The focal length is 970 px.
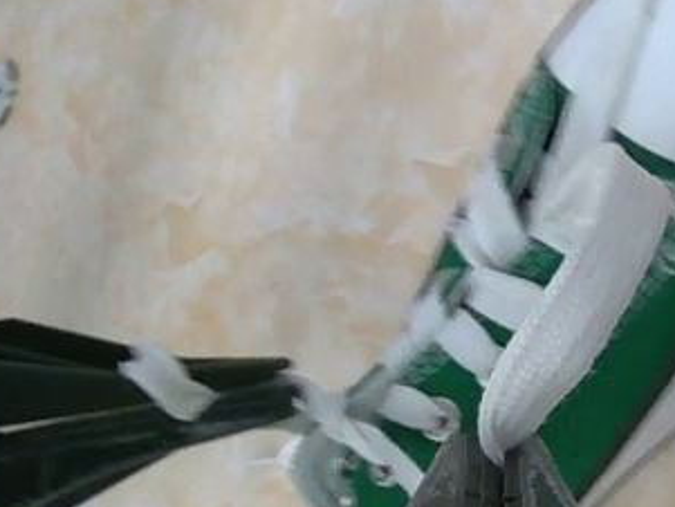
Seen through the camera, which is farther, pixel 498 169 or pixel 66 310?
pixel 66 310

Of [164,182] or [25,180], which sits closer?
[164,182]

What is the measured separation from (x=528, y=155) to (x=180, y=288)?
225mm

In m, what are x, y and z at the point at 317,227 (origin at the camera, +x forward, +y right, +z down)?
(0.353, -0.005, -0.009)

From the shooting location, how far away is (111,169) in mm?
479

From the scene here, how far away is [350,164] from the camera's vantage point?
0.34m

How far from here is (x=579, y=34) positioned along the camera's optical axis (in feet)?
0.73

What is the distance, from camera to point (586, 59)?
0.714 feet

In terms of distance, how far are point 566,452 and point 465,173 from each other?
0.384 ft

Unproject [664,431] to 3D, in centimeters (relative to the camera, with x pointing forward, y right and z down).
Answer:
(21.4, 7.6, 4.1)

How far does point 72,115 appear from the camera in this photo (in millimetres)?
517

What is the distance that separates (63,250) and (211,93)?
0.13 m

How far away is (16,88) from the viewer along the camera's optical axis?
0.57 meters

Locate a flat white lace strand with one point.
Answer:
(572, 281)

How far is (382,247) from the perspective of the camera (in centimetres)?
32.5

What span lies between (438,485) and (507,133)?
13.0 centimetres

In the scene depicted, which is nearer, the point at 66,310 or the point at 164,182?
the point at 164,182

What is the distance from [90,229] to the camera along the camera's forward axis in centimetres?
48.3
